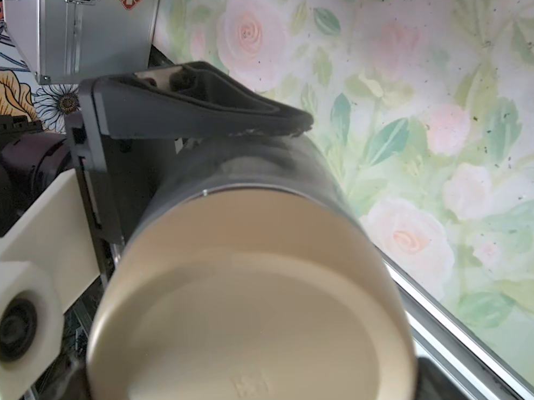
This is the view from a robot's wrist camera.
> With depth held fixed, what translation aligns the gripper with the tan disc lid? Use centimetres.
0.0 centimeters left, 1.4 centimeters up
